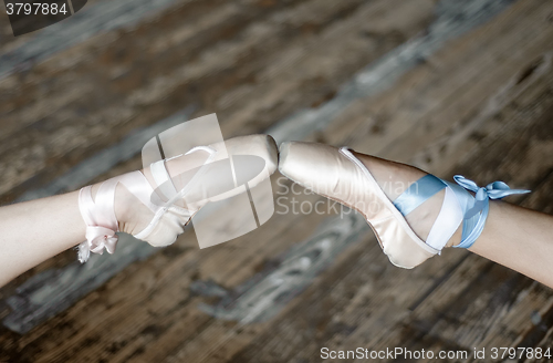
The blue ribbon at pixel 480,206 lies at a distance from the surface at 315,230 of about 262 millimeters.
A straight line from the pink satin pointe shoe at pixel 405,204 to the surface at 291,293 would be 241 millimeters long.
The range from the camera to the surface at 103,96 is 911 millimeters.
